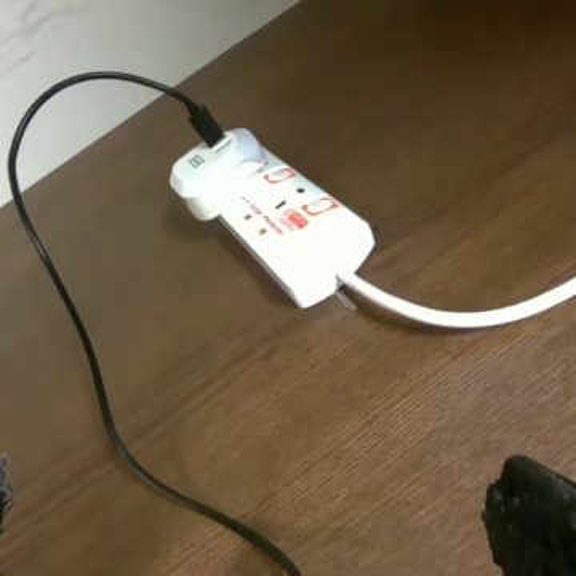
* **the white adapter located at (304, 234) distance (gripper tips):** 0.249 metres
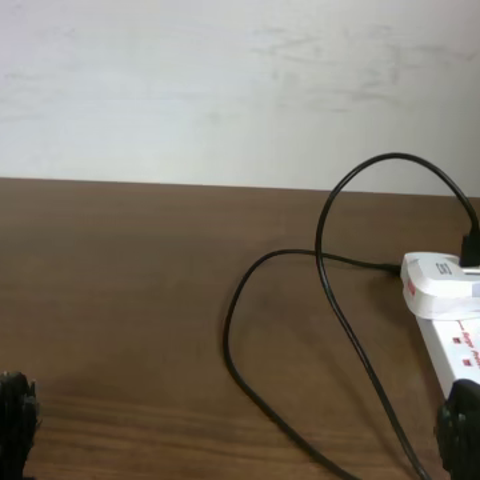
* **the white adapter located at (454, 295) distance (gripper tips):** 0.285 metres
